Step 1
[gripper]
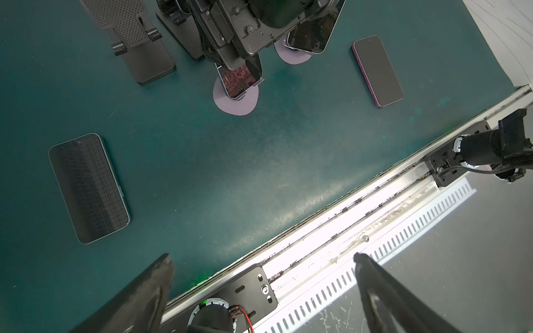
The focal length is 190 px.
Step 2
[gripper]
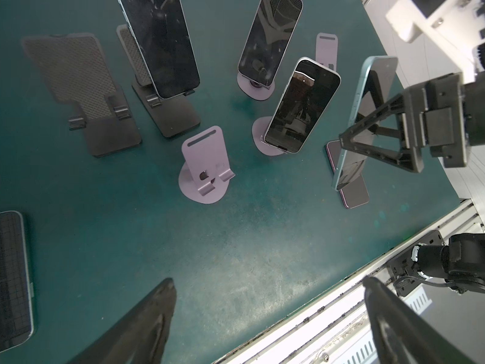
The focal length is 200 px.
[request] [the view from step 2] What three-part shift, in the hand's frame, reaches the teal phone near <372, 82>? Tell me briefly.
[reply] The fingertips need to go 107 mm right, 74 mm up and 160 mm forward.
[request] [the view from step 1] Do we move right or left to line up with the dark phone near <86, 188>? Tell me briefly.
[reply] Hmm, left.
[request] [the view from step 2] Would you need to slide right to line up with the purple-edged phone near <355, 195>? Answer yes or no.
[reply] yes
